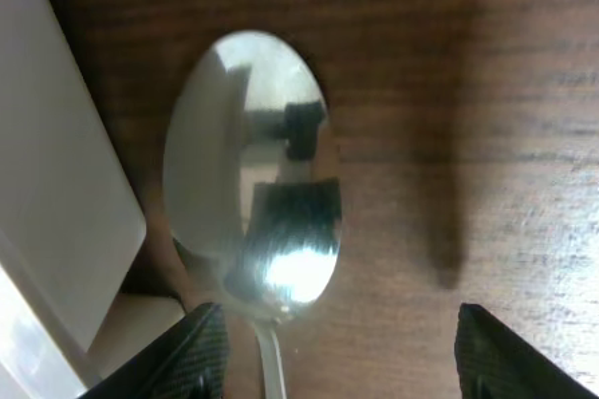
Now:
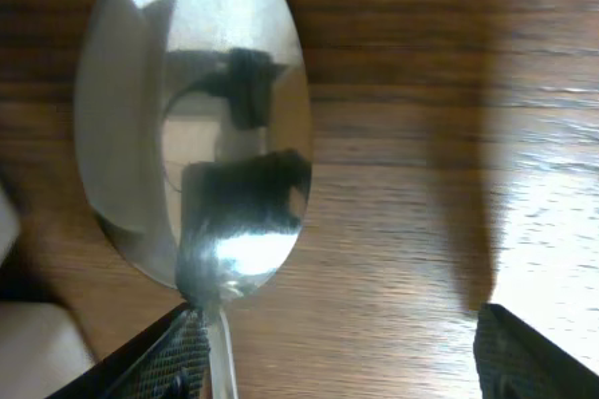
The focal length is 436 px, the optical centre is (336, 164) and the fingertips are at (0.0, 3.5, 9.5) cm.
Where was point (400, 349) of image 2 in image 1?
[402, 336]
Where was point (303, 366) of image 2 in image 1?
[325, 351]
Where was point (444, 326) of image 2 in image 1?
[438, 313]
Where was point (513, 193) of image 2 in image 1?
[493, 185]
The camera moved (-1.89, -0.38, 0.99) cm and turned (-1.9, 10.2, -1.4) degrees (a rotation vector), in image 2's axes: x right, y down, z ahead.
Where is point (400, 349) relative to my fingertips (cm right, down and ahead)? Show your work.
In image 1: (402, 336)
Lens distortion: small
With the camera's turn undone = (402, 336) rotated by (1.9, -10.2, 1.4) degrees = (320, 318)
Parallax in x = 320 - 400 = -80 px
Pixels from centre = 320 - 336 = -16 px
Depth = (focal length * move right - pixels from centre * move ahead) / parallax = (436 * (-1.89) - (-16) * 0.99) / (-80) = (-824.04 - (-15.84)) / (-80) = -808.2 / (-80) = 10.1 cm
Right of the camera = (x - centre x) * depth / focal length = (400 - 336) * 10.1 / 436 = 1.5 cm
Down from the camera = (y - centre y) * depth / focal length = (349 - 164) * 10.1 / 436 = 4.3 cm
Offset = (right, down, depth) - fingertips = (1.5, 4.3, 10.1) - (0.0, 3.5, 9.5) = (1.5, 0.8, 0.6) cm
Would closing now pinch that exact spot? maybe
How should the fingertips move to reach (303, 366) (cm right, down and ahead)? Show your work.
In image 1: (325, 351)
Lens distortion: small
With the camera's turn undone = (325, 351) rotated by (1.9, -10.2, 1.4) degrees = (242, 337)
Parallax in x = 242 - 303 = -61 px
Pixels from centre = 242 - 336 = -94 px
Depth = (focal length * move right - pixels from centre * move ahead) / parallax = (436 * (-1.89) - (-94) * 0.99) / (-61) = (-824.04 - (-93.06)) / (-61) = -730.98 / (-61) = 12.0 cm
Right of the camera = (x - centre x) * depth / focal length = (303 - 336) * 12.0 / 436 = -0.9 cm
Down from the camera = (y - centre y) * depth / focal length = (366 - 164) * 12.0 / 436 = 5.6 cm
Offset = (right, down, depth) - fingertips = (-0.9, 5.6, 12.0) - (0.0, 3.5, 9.5) = (-0.9, 2.1, 2.5) cm
Would closing now pinch that exact spot? no
